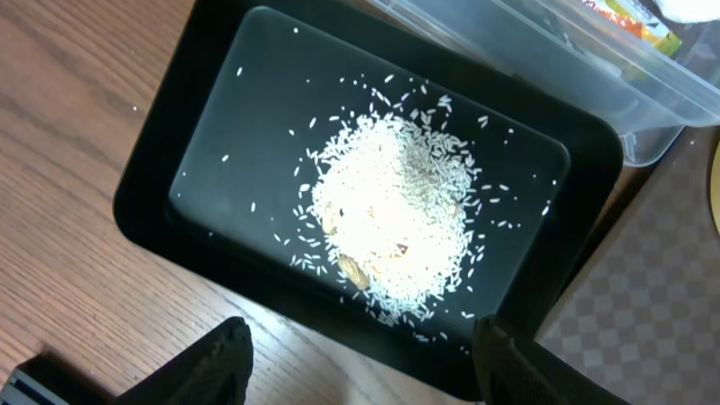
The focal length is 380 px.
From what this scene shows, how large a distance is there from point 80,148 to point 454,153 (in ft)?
0.89

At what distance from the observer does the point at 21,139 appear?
276 mm

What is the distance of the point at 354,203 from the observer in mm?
261

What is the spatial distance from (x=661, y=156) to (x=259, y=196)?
0.908 feet

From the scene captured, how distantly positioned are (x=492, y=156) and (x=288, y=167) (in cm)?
14.1

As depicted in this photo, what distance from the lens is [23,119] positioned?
0.902 ft

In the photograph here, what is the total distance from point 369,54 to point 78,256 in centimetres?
26.1

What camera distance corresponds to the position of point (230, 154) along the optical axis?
10.46 inches

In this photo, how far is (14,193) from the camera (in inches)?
10.96

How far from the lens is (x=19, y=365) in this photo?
0.882 feet

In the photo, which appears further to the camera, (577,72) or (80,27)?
(80,27)

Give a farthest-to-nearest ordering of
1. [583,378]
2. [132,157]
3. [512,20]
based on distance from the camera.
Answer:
[132,157]
[512,20]
[583,378]

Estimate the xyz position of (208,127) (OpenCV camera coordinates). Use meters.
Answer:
(-0.108, -0.053, 0.266)

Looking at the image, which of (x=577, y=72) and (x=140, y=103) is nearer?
(x=577, y=72)

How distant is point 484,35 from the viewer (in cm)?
23.0

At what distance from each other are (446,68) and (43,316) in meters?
0.34

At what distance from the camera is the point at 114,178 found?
0.898ft

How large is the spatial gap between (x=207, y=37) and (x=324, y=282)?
7.17 inches

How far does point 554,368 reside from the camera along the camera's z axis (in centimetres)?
6.5

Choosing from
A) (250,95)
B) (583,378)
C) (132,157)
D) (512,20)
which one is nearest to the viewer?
(583,378)

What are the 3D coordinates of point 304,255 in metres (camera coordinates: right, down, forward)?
(-0.039, 0.037, 0.266)

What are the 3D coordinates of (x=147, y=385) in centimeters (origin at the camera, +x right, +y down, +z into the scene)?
(-3.4, 3.0, 6.0)

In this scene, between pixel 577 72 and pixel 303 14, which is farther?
pixel 303 14
